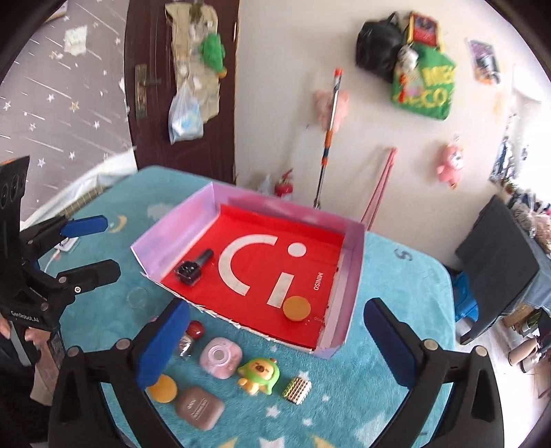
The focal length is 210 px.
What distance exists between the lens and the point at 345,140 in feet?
3.572

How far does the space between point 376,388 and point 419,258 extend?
292mm

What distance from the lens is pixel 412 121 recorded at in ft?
2.727

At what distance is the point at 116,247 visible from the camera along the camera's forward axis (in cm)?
34.8

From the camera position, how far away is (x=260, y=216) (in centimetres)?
40.0

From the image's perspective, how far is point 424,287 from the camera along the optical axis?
321mm

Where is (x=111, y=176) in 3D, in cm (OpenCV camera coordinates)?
(-63.6, -24.1, 60.5)

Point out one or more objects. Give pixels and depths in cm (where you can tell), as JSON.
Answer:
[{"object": "pink box", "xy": [172, 234], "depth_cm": 34.6}, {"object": "green toy", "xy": [258, 374], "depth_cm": 19.2}, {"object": "brown case", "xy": [199, 407], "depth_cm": 16.5}, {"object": "orange disc", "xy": [297, 308], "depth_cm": 27.0}, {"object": "dark chair", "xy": [496, 262]}, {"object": "pink round case", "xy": [220, 358], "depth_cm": 20.9}]

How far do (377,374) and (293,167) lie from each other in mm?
1321

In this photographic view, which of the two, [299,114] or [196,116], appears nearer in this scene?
[196,116]

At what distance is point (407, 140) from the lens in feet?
3.002

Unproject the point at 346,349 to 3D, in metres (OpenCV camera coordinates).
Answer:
(0.094, 0.148, 0.244)

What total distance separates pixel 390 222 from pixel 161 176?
1.332 metres

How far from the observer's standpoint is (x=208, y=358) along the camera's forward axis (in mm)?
208

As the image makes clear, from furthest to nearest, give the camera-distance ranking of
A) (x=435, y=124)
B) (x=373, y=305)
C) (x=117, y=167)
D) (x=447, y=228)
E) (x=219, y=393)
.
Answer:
(x=447, y=228) → (x=435, y=124) → (x=117, y=167) → (x=219, y=393) → (x=373, y=305)

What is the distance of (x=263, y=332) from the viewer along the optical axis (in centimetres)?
26.0

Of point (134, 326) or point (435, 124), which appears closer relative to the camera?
point (134, 326)

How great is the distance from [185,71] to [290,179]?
3.209 feet
